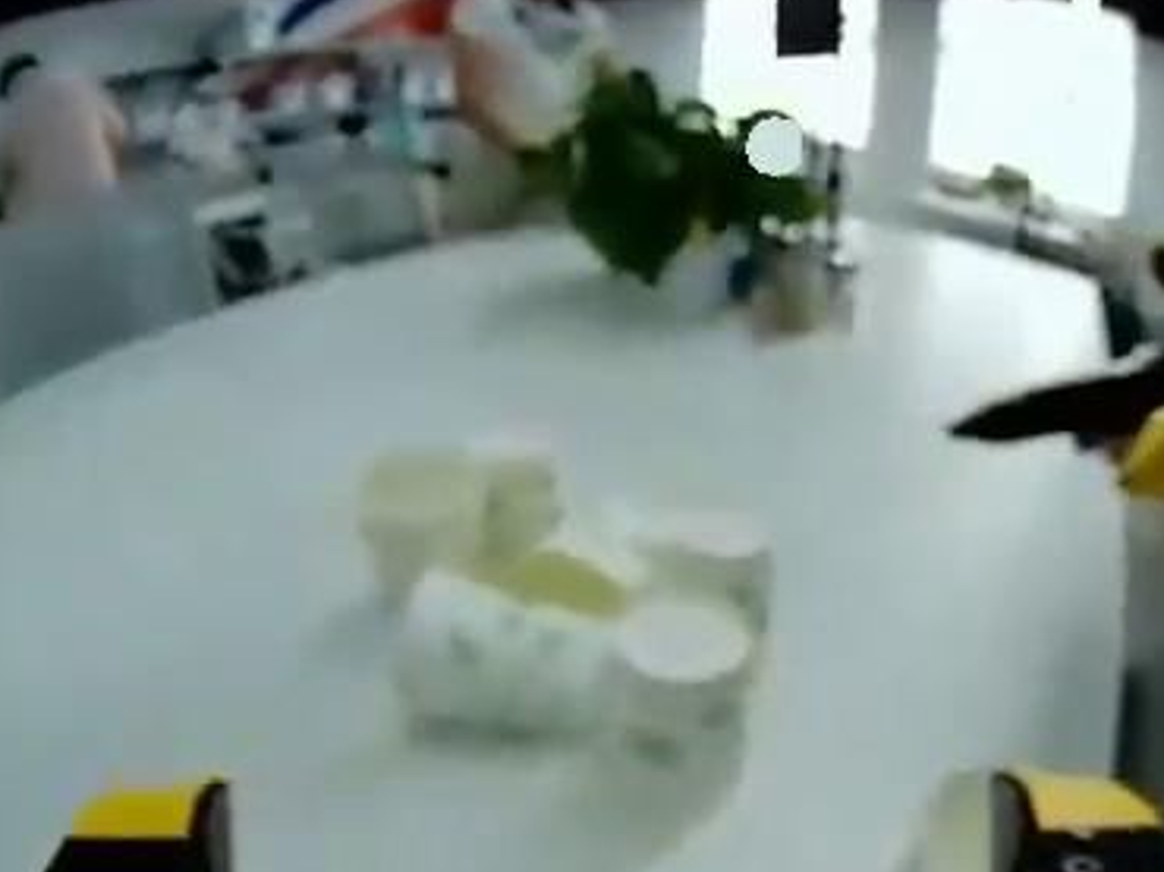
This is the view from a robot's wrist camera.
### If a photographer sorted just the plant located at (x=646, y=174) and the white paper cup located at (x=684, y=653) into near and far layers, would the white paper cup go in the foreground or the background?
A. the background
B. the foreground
B. the foreground

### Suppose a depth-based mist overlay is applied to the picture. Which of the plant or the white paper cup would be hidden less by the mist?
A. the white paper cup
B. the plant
A. the white paper cup

